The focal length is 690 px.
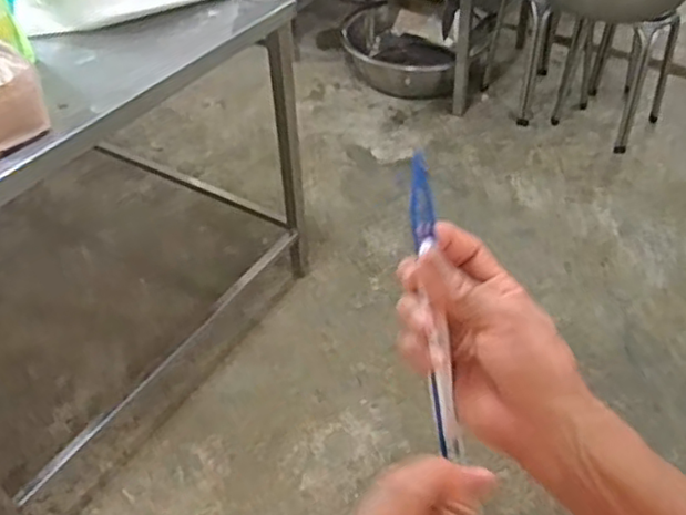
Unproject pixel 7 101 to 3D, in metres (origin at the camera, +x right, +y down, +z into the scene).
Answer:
(-0.500, -0.230, 1.111)

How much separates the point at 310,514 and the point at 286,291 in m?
0.688

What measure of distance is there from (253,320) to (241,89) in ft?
3.647

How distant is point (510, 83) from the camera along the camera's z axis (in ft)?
8.782

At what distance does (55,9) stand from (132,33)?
13.7 cm

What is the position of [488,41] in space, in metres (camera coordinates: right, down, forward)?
(0.583, -0.851, 2.780)

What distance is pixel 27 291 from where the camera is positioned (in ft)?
6.829

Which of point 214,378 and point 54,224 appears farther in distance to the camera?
point 54,224

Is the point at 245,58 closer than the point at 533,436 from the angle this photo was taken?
No

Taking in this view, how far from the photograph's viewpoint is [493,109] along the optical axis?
2.655m

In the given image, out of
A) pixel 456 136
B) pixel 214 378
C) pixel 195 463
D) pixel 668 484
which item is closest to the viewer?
pixel 668 484

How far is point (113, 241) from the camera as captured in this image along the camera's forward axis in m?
2.205

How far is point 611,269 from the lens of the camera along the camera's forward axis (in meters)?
2.077

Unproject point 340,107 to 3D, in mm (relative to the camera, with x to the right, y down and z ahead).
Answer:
(0, -568, 2721)

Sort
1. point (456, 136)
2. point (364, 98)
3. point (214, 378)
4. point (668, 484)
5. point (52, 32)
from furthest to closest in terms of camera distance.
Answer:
point (364, 98), point (456, 136), point (214, 378), point (52, 32), point (668, 484)

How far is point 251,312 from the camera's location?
1.923 m

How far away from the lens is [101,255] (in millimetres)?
2172

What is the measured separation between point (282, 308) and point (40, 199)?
3.246 ft

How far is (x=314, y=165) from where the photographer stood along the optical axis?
2447 millimetres

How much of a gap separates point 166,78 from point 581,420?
48.08 inches

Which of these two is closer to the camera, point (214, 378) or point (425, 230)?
point (425, 230)

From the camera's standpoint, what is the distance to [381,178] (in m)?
2.394

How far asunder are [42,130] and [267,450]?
862 mm
